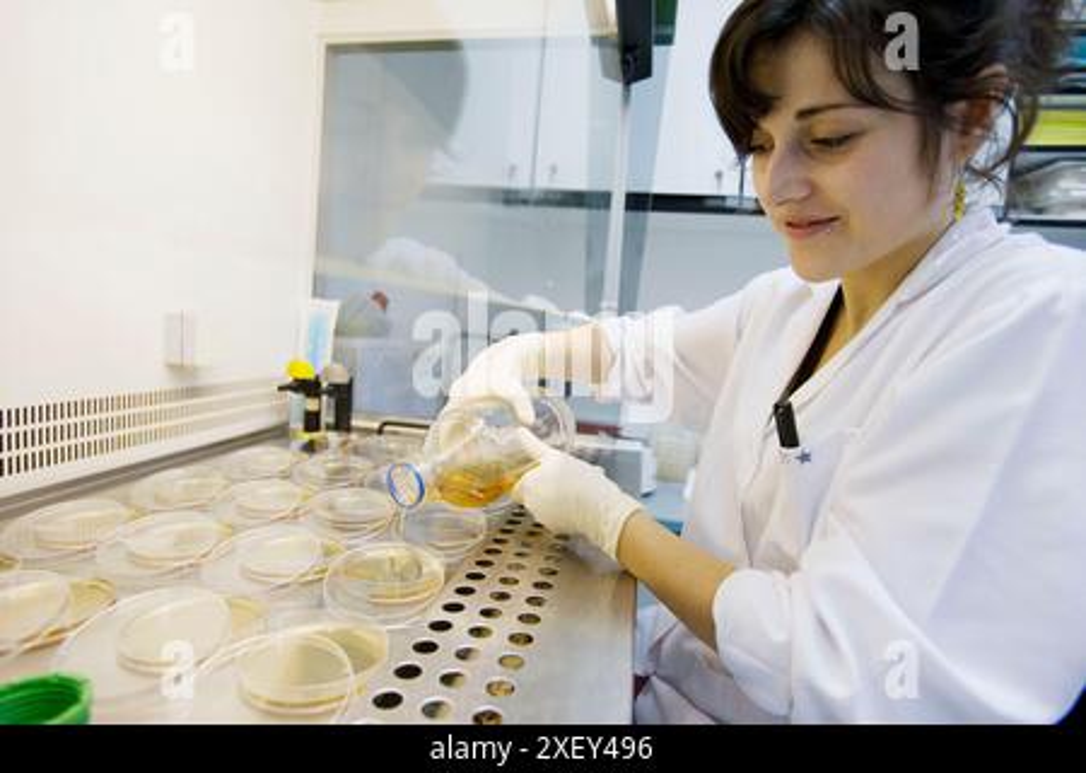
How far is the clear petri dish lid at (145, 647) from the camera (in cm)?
49.8
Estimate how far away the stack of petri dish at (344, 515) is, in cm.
81.4
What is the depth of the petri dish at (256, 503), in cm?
81.5
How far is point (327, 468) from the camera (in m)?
0.97
